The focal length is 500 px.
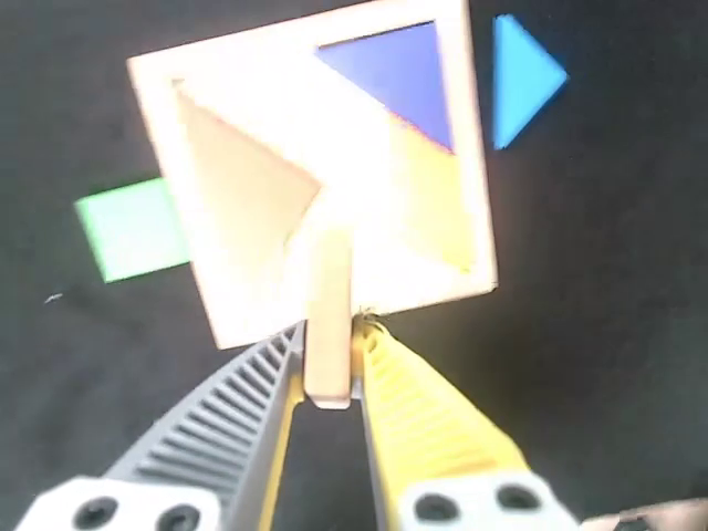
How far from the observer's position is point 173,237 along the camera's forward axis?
0.21 metres

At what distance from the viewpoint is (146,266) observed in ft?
0.70

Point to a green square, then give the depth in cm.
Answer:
[132,227], 20.7 cm

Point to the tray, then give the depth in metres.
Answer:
(476, 166), 0.199 metres

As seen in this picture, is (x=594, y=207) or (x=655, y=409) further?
(x=655, y=409)

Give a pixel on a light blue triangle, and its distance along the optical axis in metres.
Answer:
(521, 77), 0.187 metres

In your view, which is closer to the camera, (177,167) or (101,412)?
(177,167)

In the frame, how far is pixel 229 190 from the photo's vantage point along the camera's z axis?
203mm

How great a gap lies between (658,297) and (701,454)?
9.5 cm

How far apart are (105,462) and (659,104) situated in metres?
0.29

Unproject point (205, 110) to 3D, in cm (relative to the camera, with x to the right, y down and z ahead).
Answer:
(-5.3, -5.7, 19.4)

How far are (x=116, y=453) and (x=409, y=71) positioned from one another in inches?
8.72

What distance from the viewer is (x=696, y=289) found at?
0.719 feet

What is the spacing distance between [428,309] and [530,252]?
49mm

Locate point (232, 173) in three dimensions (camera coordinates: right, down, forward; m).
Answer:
(-0.044, -0.034, 0.201)

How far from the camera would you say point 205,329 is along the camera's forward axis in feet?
0.74

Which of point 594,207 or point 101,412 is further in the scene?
point 101,412

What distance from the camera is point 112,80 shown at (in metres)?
0.19

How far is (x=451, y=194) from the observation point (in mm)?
203

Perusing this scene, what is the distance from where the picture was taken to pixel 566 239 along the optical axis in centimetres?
21.1
